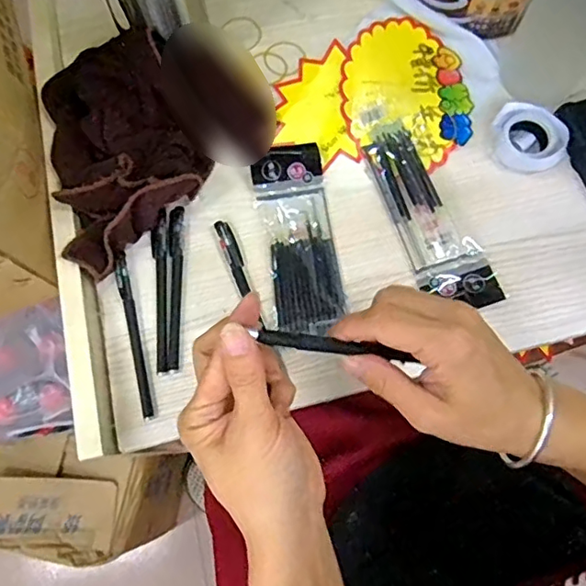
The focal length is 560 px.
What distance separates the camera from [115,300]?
476mm

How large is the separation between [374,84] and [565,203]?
0.202 m

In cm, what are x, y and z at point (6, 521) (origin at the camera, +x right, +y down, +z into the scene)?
(-37.2, 29.6, 74.2)

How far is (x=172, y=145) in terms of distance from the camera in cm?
47.7

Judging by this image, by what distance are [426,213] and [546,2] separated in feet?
0.678

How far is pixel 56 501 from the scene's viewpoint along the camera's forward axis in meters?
0.768

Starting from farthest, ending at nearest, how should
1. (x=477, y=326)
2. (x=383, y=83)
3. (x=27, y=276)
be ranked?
(x=383, y=83)
(x=27, y=276)
(x=477, y=326)

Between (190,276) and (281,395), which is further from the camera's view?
(190,276)

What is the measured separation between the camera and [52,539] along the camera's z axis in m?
0.759

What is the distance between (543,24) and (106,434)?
50.4cm

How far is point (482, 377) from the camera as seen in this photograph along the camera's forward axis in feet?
0.984

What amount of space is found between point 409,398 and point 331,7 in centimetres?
40.8

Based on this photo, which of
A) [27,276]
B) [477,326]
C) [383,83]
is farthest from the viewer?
[383,83]

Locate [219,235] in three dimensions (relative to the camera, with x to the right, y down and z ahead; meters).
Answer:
(-0.064, -0.050, 0.478)

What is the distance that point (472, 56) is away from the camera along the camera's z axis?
0.512 meters

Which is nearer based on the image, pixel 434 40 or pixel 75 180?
pixel 75 180

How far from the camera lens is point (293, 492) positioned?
0.296 meters

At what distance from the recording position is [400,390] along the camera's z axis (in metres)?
0.319

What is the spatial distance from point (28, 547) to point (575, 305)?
722 mm

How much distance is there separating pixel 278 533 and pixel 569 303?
314 mm

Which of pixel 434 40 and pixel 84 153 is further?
pixel 434 40

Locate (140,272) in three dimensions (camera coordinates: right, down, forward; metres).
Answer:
(-0.131, -0.018, 0.476)

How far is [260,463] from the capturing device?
28.8 centimetres
